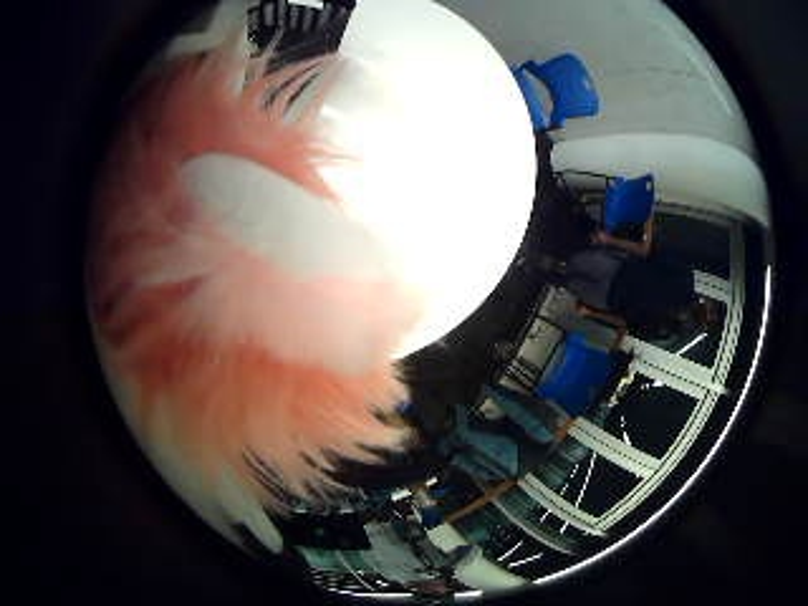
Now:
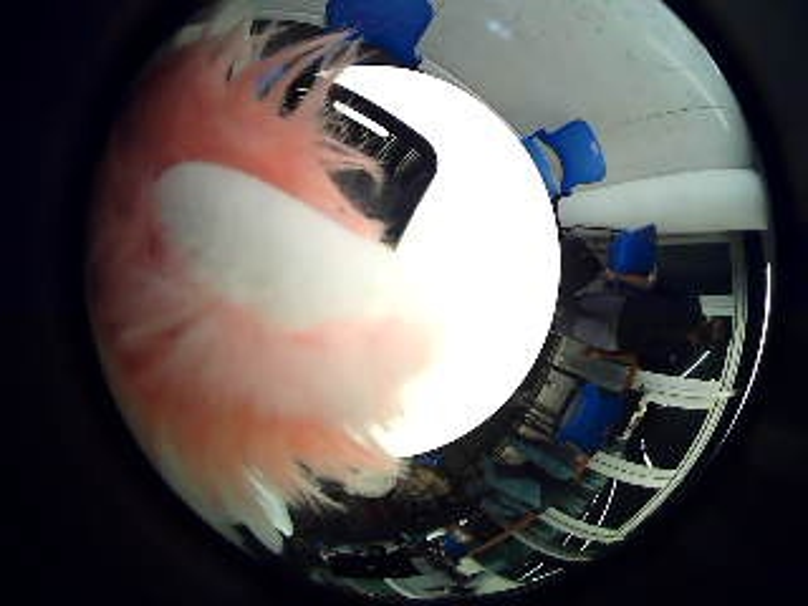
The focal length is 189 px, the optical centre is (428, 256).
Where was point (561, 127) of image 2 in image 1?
[551, 59]
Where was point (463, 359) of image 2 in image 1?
[399, 233]
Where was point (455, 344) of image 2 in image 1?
[387, 208]
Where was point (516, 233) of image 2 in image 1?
[474, 109]
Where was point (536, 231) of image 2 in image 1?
[503, 117]
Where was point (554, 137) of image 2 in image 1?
[543, 69]
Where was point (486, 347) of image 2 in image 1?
[432, 225]
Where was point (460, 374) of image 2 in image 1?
[396, 254]
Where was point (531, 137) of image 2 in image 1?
[520, 69]
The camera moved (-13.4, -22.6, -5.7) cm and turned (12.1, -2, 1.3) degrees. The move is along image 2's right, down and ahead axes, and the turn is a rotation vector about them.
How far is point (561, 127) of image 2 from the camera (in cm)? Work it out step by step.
Same point in image 1: (551, 59)
Lens distortion: too large to triangulate
Depth ~ 94.1 cm
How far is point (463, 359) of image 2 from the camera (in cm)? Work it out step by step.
Same point in image 1: (399, 233)
Lens distortion: too large to triangulate
Depth ~ 43.7 cm
